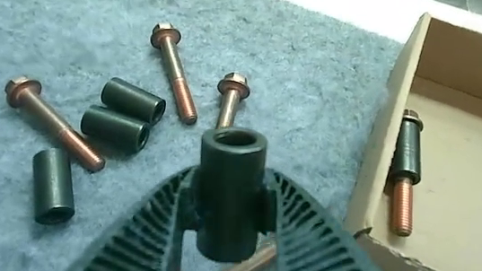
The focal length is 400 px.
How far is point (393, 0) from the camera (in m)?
0.339
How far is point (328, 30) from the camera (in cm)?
30.9
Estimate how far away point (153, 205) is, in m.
0.104
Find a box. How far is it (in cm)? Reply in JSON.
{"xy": [461, 264], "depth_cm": 20.9}
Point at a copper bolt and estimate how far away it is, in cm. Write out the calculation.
Location: (22, 91)
Endpoints: (9, 81), (104, 160)
Size in pixels = √((104 - 9)² + (160 - 81)²) = 124 px
Physical size ≈ 7.3 cm
Distance = focal length · physical size / size in pixels = 400 · 7.3 / 124 = 23.5 cm
